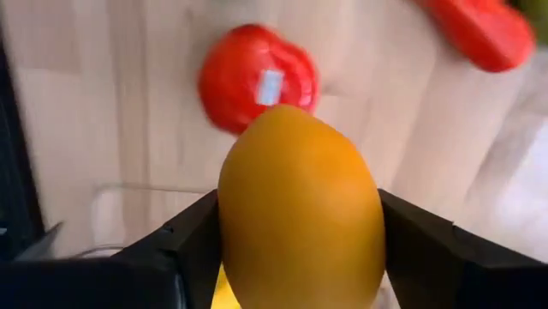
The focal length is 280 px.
- Is the red tomato seen at column 257, row 77 to the gripper's left or to its right?
= left
- How far forward of the tool tip is the red tomato seen at column 257, row 77, along the tool axis in centimetres? Leave out the unit.
= 7.1
- In camera terms, does the TCP go up or down to point at the red tomato seen at column 257, row 77?
= up
- In this image, how far are the gripper's fingertips from the orange-yellow fruit seen at column 300, row 206 in centimetres? Leave out the unit.
= 3.5
